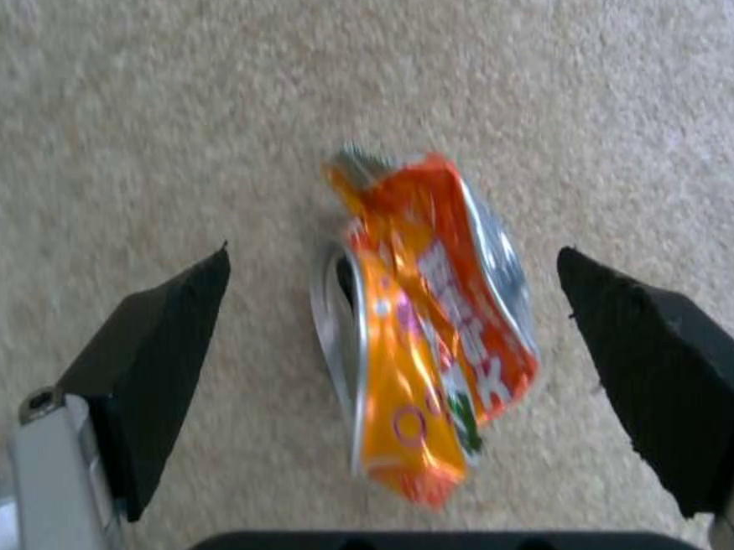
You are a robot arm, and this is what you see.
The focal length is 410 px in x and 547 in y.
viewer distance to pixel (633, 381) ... 9.4 centimetres
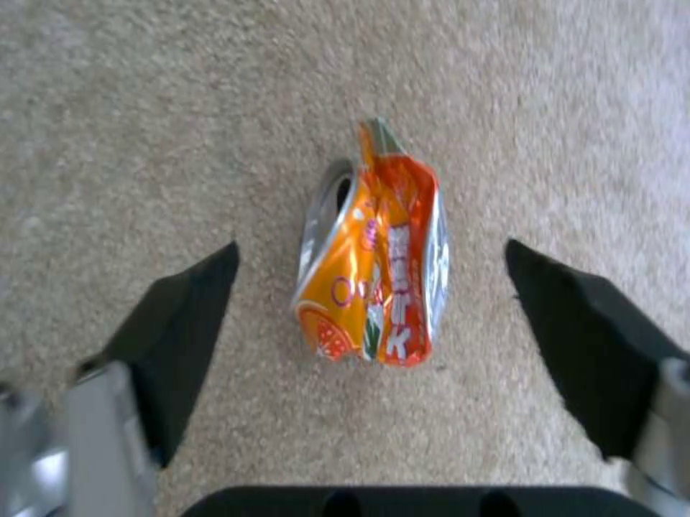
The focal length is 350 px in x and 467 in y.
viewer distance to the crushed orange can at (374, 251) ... 14.1 centimetres
